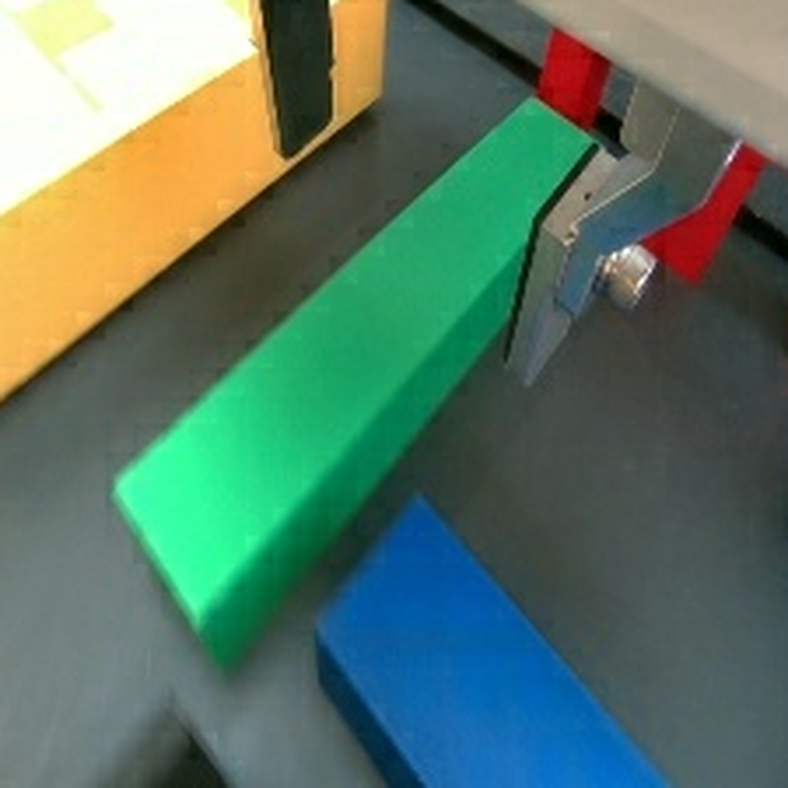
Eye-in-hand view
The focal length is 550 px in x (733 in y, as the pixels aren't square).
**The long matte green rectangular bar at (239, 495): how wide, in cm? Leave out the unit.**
5.5

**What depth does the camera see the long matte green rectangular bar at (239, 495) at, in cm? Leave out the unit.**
13.9

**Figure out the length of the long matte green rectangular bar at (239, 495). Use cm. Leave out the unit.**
19.5

